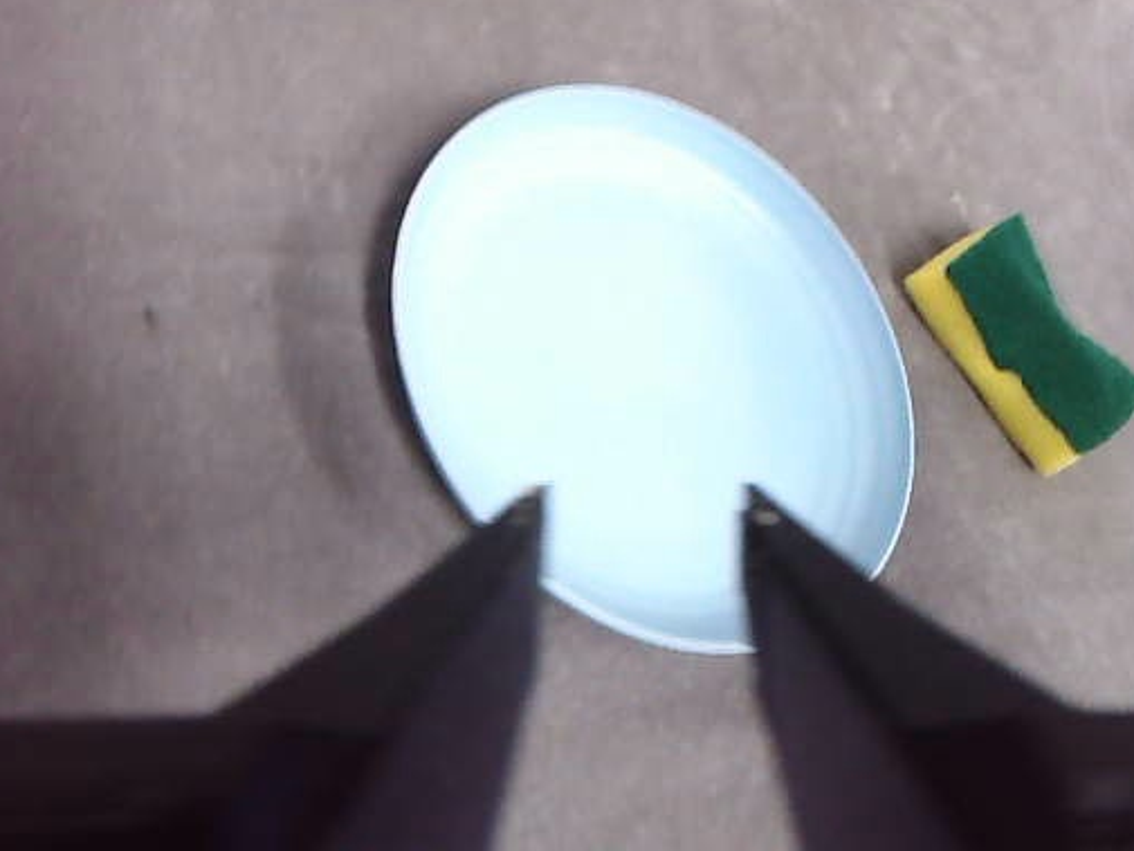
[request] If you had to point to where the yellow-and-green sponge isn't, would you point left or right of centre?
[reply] Left
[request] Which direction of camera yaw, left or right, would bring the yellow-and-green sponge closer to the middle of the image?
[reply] Right
